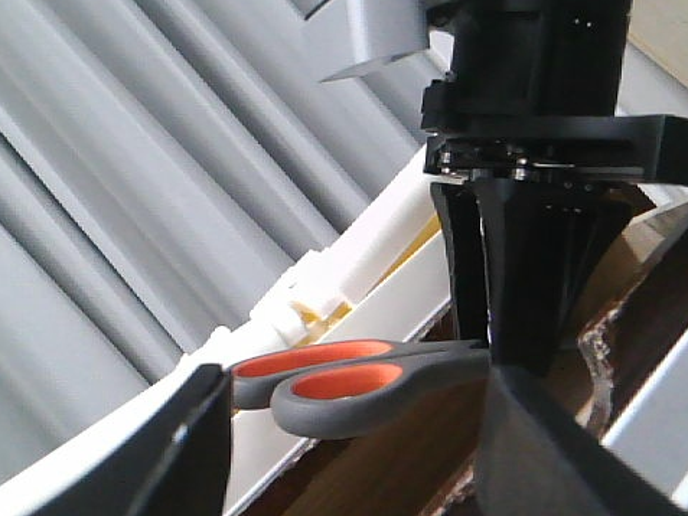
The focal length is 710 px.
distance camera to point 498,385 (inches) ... 4.1
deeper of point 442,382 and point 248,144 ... point 248,144
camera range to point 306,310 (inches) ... 12.7
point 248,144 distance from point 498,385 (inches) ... 33.1
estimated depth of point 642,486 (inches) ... 3.2
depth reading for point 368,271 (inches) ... 12.8
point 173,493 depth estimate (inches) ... 3.2
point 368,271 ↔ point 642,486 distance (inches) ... 9.6
